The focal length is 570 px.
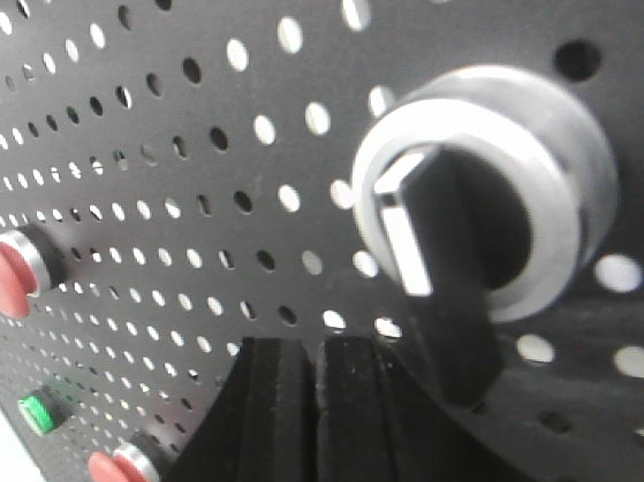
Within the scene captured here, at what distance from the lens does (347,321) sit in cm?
14.1

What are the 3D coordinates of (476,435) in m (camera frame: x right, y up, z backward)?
(0.034, -0.044, -0.130)

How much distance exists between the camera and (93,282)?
0.734 ft

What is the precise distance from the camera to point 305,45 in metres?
0.106

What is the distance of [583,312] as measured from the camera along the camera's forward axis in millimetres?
97

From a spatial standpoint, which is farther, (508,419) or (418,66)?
(508,419)

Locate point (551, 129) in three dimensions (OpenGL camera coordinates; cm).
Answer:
(3.0, 1.5, -7.5)

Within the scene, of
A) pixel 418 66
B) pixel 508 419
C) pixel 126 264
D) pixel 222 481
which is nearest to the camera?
pixel 222 481

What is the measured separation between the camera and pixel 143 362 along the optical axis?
0.764 ft

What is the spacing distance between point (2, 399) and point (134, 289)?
0.430 m

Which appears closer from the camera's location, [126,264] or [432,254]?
[432,254]

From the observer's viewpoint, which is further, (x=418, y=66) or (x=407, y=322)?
(x=407, y=322)

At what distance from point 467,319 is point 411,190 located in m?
0.023

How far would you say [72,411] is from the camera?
0.336 meters

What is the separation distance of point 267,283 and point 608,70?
0.099 meters

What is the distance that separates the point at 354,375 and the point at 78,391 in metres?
0.258

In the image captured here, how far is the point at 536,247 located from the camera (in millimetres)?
78

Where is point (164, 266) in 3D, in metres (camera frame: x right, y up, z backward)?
(-0.051, -0.008, -0.183)

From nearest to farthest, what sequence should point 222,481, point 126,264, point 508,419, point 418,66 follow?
point 222,481 < point 418,66 < point 508,419 < point 126,264

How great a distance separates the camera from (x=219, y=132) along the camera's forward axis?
135 mm

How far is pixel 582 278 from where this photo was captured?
3.72 inches

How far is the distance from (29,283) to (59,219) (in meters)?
0.030

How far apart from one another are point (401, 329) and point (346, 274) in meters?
0.018
